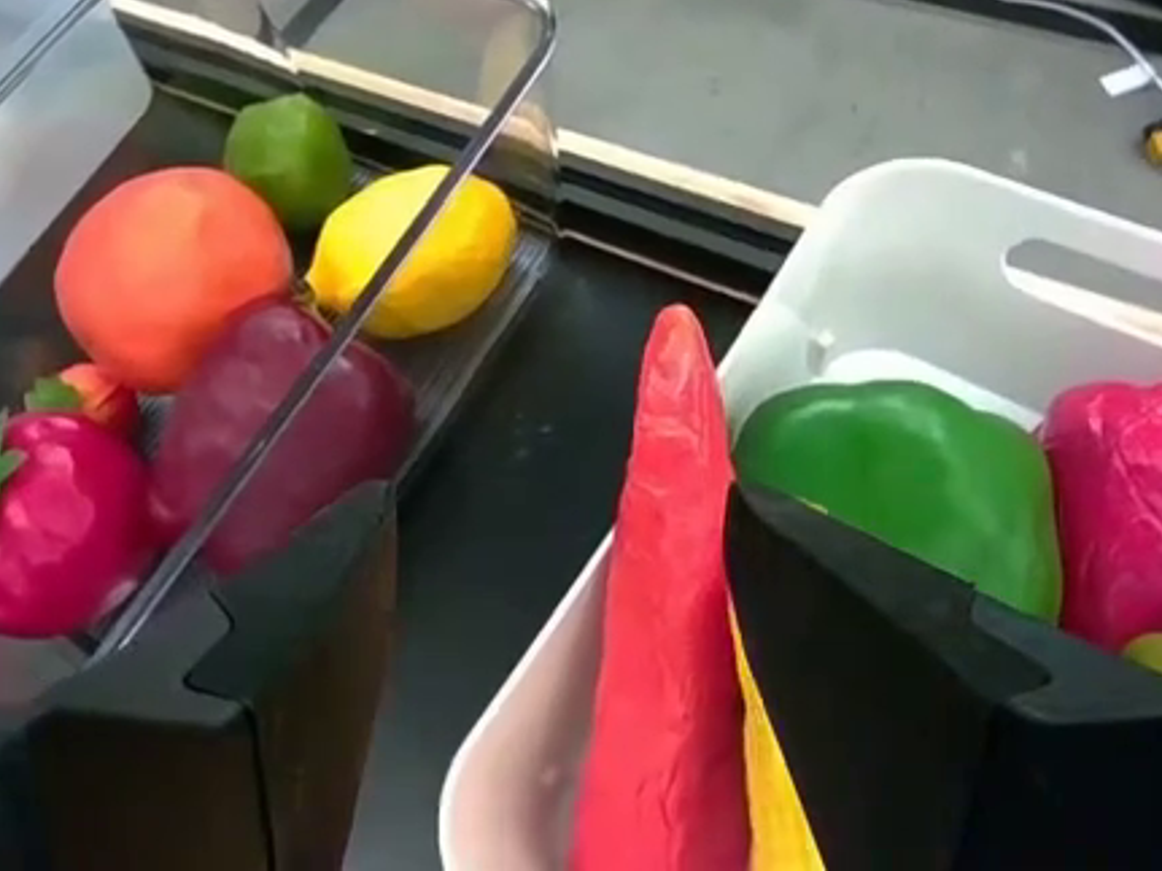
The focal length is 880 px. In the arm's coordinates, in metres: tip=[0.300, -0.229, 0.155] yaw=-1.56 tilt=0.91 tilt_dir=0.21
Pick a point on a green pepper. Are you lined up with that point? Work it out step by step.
Green pepper: pixel (907, 484)
Spot straight below the gripper: (646, 664)
Offset right in the picture ≈ 0.056 m
Offset up in the picture ≈ 0.034 m
Picture right, in the arm's axes = (cos(yaw), sin(yaw)) = (cos(-1.56), sin(-1.56)) = (0.011, -1.000)
Picture up, in the arm's axes = (-sin(yaw), cos(yaw)) = (1.000, 0.011)
Move = offset right × picture right + offset up × picture up = 0.056 × (0.011, -1.000) + 0.034 × (1.000, 0.011) = (0.035, -0.056) m
Target = tip + move = (0.300, -0.229) + (0.035, -0.056) = (0.335, -0.285) m
Length of the move = √(0.035² + (-0.056)²) = 0.066 m
Lined up (within 0.02 m)? 0.066 ≥ 0.02, so no
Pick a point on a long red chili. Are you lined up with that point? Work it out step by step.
Long red chili: pixel (664, 605)
Spot straight below the gripper: (646, 664)
Offset right in the picture ≈ 0.004 m
Offset up in the picture ≈ 0.009 m
Picture right, in the arm's axes = (cos(yaw), sin(yaw)) = (cos(-1.56), sin(-1.56)) = (0.011, -1.000)
Picture up, in the arm's axes = (-sin(yaw), cos(yaw)) = (1.000, 0.011)
Move = offset right × picture right + offset up × picture up = 0.004 × (0.011, -1.000) + 0.009 × (1.000, 0.011) = (0.009, -0.004) m
Target = tip + move = (0.300, -0.229) + (0.009, -0.004) = (0.309, -0.233) m
Length of the move = √(0.009² + (-0.004)²) = 0.010 m
Lined up (within 0.02 m)? 0.010 < 0.02, so yes
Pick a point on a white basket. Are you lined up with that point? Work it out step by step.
White basket: pixel (872, 244)
Spot straight below the gripper: (646, 664)
Offset right in the picture ≈ 0.064 m
Offset up in the picture ≈ 0.103 m
Picture right, in the arm's axes = (cos(yaw), sin(yaw)) = (cos(-1.56), sin(-1.56)) = (0.011, -1.000)
Picture up, in the arm's axes = (-sin(yaw), cos(yaw)) = (1.000, 0.011)
Move = offset right × picture right + offset up × picture up = 0.064 × (0.011, -1.000) + 0.103 × (1.000, 0.011) = (0.104, -0.063) m
Target = tip + move = (0.300, -0.229) + (0.104, -0.063) = (0.404, -0.292) m
Length of the move = √(0.104² + (-0.063)²) = 0.122 m
Lined up (within 0.02 m)? 0.122 ≥ 0.02, so no
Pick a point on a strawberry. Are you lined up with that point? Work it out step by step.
Strawberry: pixel (17, 529)
Spot straight below the gripper: (646, 664)
Offset right in the picture ≈ -0.170 m
Offset up in the picture ≈ 0.046 m
Picture right, in the arm's axes = (cos(yaw), sin(yaw)) = (cos(-1.56), sin(-1.56)) = (0.011, -1.000)
Picture up, in the arm's axes = (-sin(yaw), cos(yaw)) = (1.000, 0.011)
Move = offset right × picture right + offset up × picture up = -0.170 × (0.011, -1.000) + 0.046 × (1.000, 0.011) = (0.044, 0.171) m
Target = tip + move = (0.300, -0.229) + (0.044, 0.171) = (0.344, -0.058) m
Length of the move = √(0.044² + 0.171²) = 0.177 m
Lined up (within 0.02 m)? 0.177 ≥ 0.02, so no
